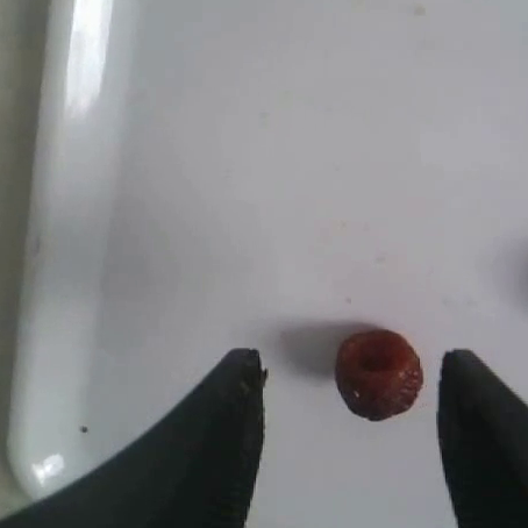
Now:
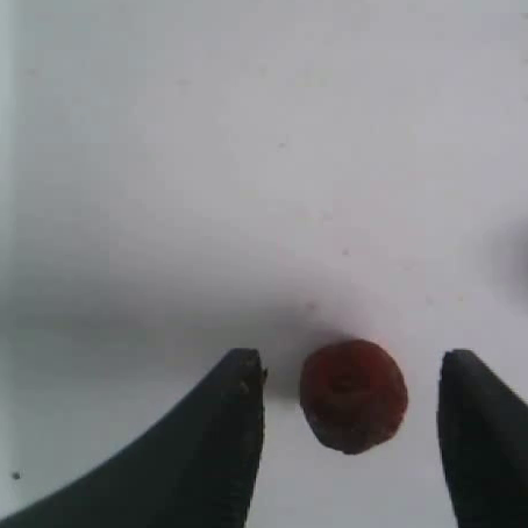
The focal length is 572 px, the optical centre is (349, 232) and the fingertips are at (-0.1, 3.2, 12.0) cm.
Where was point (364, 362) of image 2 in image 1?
[388, 348]
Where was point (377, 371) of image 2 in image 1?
[398, 355]
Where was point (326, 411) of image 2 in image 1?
[358, 383]
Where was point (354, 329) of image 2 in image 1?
[381, 321]
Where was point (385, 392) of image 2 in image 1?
[404, 373]
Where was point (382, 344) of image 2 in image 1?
[403, 335]
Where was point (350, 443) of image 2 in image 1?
[374, 412]
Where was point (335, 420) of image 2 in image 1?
[363, 392]
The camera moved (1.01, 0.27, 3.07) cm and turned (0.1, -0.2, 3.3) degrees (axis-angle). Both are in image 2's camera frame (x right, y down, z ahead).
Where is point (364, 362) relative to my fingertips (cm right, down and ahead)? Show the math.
Match in image 1: (388, 348)
Lens distortion: small
With the camera's turn undone = (388, 348) rotated by (-0.1, 0.2, -3.3) degrees = (397, 347)
Parallax in x = 397 - 364 = 33 px
Pixels from centre = 397 - 349 = 48 px
Depth = (focal length * move right - pixels from centre * move ahead) / parallax = (572 * 1.01 - 48 * 3.07) / 33 = (577.72 - 147.36) / 33 = 430.36 / 33 = 13.0 cm
Right of the camera = (x - centre x) * depth / focal length = (364 - 349) * 13.0 / 572 = 0.3 cm
Down from the camera = (y - centre y) * depth / focal length = (362 - 232) * 13.0 / 572 = 3.0 cm
Offset = (right, down, depth) - fingertips = (0.3, 3.0, 13.0) - (-0.1, 3.2, 12.0) = (0.4, -0.2, 1.0) cm
Between the fingers? maybe
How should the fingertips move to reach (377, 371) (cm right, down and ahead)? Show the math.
Match in image 1: (398, 355)
Lens distortion: small
With the camera's turn undone = (398, 355) rotated by (-0.1, 0.2, -3.3) degrees = (407, 353)
Parallax in x = 407 - 377 = 30 px
Pixels from centre = 407 - 349 = 58 px
Depth = (focal length * move right - pixels from centre * move ahead) / parallax = (572 * 1.01 - 58 * 3.07) / 30 = (577.72 - 178.06) / 30 = 399.66 / 30 = 13.3 cm
Right of the camera = (x - centre x) * depth / focal length = (377 - 349) * 13.3 / 572 = 0.7 cm
Down from the camera = (y - centre y) * depth / focal length = (371 - 232) * 13.3 / 572 = 3.2 cm
Offset = (right, down, depth) - fingertips = (0.7, 3.2, 13.3) - (-0.1, 3.2, 12.0) = (0.8, 0.0, 1.3) cm
Between the fingers? maybe
